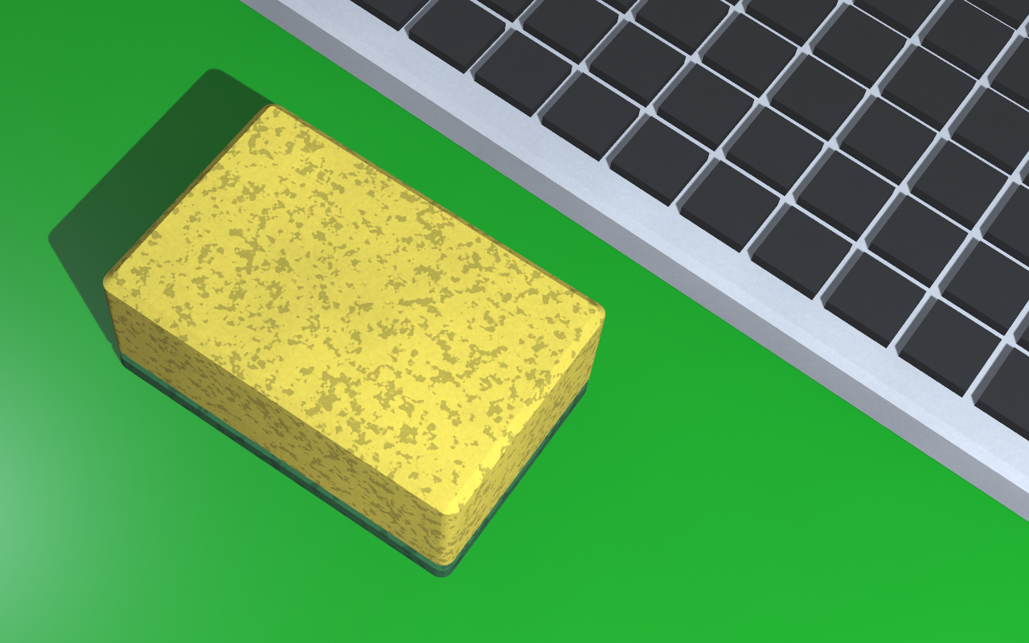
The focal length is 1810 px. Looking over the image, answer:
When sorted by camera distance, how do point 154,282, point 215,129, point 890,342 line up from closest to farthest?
point 154,282 < point 890,342 < point 215,129

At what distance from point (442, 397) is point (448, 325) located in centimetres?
1.6

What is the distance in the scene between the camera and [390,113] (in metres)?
0.426

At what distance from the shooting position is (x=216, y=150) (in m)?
0.418

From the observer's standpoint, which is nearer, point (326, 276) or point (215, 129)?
point (326, 276)

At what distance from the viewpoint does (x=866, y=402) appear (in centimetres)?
39.3

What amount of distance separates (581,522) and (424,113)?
0.344 feet

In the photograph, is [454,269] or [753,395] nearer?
[454,269]

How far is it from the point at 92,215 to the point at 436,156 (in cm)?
7.9

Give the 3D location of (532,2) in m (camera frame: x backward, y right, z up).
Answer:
(-0.428, 0.004, 0.075)

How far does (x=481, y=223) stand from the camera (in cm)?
41.4

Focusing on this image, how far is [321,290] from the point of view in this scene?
14.19 inches

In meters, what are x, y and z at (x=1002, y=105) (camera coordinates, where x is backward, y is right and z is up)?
(-0.421, 0.113, 0.050)

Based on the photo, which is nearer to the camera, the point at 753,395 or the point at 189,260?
the point at 189,260

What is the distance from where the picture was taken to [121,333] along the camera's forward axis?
1.223ft

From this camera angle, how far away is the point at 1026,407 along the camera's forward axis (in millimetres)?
383

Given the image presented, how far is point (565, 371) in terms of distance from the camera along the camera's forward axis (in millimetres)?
359

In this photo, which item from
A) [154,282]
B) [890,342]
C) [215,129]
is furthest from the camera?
[215,129]

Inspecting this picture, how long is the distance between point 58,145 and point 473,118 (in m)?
0.095

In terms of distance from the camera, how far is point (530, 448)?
373 mm

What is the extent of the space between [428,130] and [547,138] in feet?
0.105

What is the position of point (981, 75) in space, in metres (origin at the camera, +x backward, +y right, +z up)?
(-0.426, 0.110, 0.058)

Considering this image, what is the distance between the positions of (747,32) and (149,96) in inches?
5.54
